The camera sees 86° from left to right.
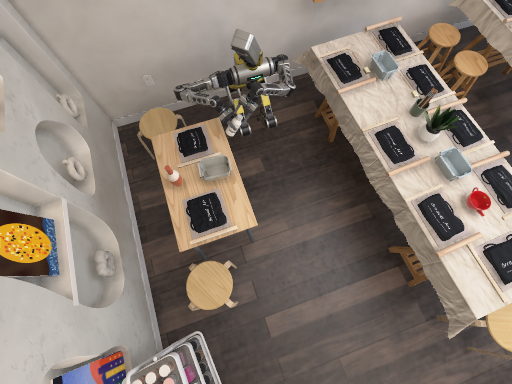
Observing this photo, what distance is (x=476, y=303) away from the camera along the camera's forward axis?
1553 mm

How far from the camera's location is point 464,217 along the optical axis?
1725mm

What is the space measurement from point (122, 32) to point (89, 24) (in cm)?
20.6

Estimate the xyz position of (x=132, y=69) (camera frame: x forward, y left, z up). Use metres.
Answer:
(2.288, 1.034, 1.026)

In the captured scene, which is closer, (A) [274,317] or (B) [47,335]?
(B) [47,335]

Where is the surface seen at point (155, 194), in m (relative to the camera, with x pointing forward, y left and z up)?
(2.568, 0.944, -0.023)

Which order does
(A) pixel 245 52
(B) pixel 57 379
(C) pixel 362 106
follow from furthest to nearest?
(C) pixel 362 106
(A) pixel 245 52
(B) pixel 57 379

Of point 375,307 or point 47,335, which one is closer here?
point 47,335

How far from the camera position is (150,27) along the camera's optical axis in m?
2.022

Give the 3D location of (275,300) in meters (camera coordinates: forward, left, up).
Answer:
(2.249, -0.161, -0.893)

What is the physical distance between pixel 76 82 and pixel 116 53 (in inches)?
16.54

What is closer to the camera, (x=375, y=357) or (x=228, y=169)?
(x=228, y=169)

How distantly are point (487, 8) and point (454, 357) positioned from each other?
2.927 metres

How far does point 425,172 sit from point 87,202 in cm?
222.4

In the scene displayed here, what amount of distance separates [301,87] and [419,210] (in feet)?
6.091

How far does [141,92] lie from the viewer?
8.325ft

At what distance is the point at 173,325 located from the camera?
7.177 ft

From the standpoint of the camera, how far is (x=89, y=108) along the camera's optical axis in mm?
2289

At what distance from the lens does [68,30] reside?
1.853 metres

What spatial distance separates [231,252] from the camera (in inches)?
93.81

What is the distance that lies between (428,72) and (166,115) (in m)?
2.110

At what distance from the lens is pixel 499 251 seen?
5.306ft

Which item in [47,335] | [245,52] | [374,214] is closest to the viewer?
[47,335]
